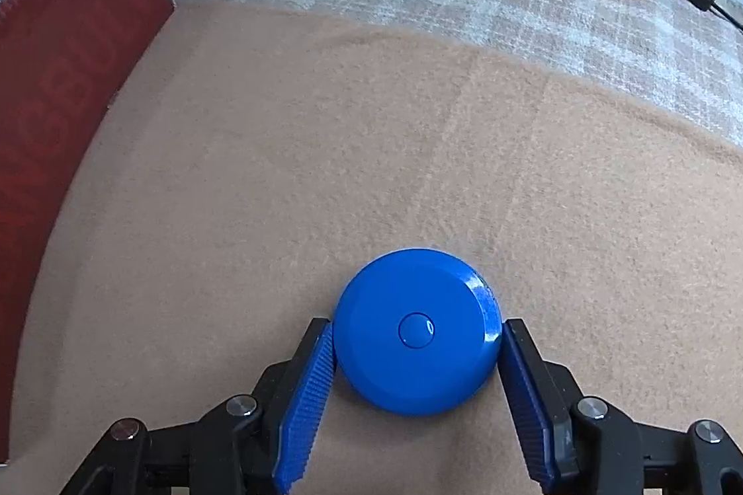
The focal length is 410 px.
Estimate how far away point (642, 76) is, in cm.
16.9
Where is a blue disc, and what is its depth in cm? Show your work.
Pixel: (415, 323)
Edges: (333, 332), (500, 332)
Apparent size = 500 - 333 = 167 px
Actual size ≈ 4.9 cm
Distance from the camera = focal length · actual size / apparent size = 410 · 4.9 / 167 = 12.0 cm
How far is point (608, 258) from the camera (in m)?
0.139
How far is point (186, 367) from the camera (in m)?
0.133
